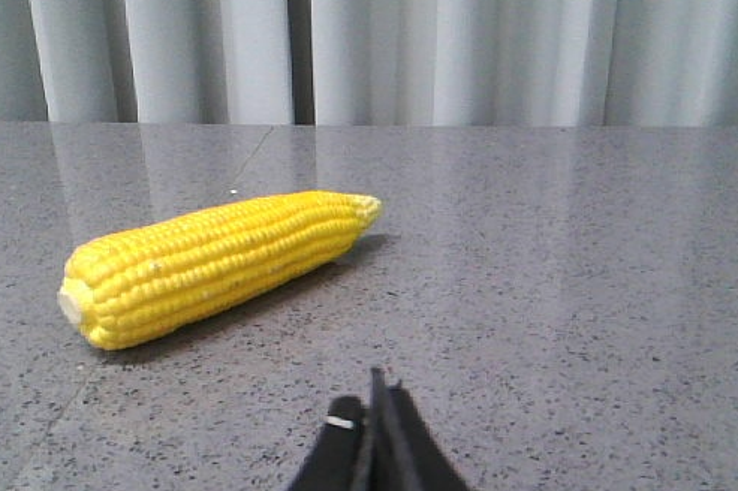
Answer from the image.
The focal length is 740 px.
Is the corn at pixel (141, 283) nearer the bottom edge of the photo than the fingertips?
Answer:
No.
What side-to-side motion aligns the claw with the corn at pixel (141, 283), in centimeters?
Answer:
About 9.5 cm to the left, I think.
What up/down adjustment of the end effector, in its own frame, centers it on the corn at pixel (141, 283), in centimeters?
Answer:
It's 5.0 cm down.
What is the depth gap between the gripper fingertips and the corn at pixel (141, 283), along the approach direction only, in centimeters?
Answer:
I'd say 18.2 cm.
